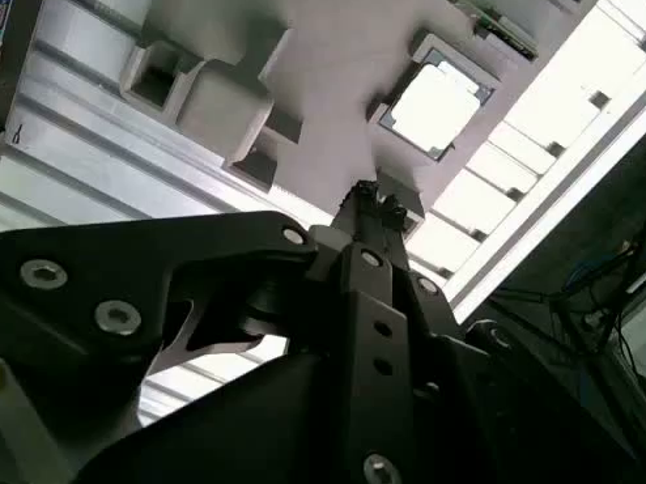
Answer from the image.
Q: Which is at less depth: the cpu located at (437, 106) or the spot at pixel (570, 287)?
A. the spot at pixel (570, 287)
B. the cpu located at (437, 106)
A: B. the cpu located at (437, 106)
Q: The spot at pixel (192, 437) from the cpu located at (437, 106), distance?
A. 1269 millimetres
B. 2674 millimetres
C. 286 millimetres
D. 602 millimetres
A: C. 286 millimetres
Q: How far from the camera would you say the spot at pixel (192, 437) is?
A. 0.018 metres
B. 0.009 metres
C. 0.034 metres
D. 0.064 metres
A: D. 0.064 metres
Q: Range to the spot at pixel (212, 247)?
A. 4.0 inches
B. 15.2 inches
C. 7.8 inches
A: A. 4.0 inches
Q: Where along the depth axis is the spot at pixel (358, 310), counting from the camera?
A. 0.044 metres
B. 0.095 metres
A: B. 0.095 metres
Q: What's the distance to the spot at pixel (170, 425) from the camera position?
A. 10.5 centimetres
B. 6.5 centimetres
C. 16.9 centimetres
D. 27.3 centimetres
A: B. 6.5 centimetres
